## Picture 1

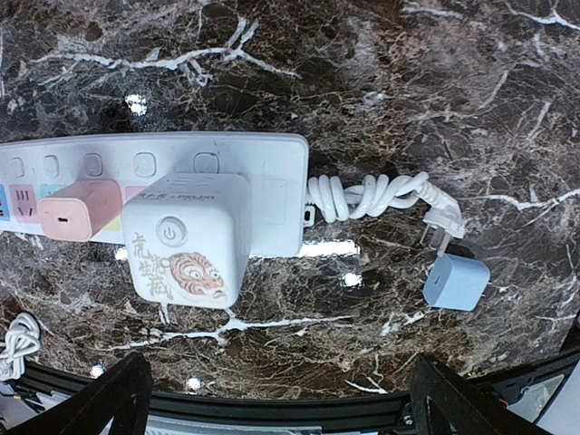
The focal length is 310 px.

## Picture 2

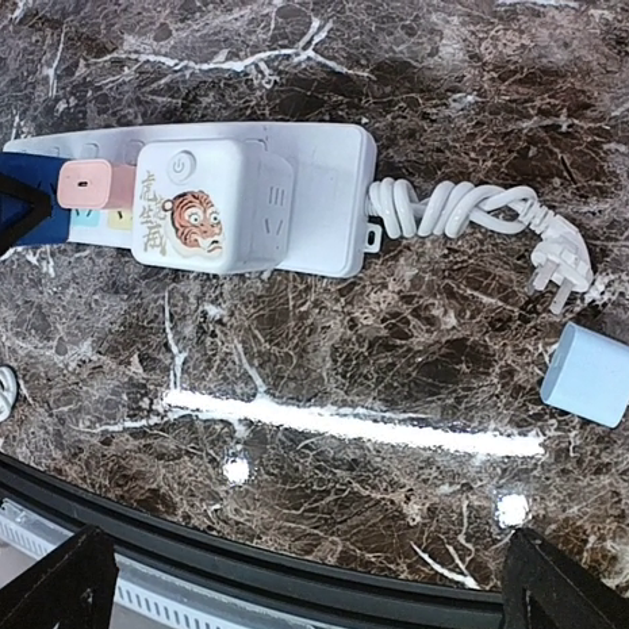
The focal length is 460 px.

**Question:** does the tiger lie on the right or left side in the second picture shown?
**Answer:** left

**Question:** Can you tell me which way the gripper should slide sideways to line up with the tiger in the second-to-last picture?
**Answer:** left

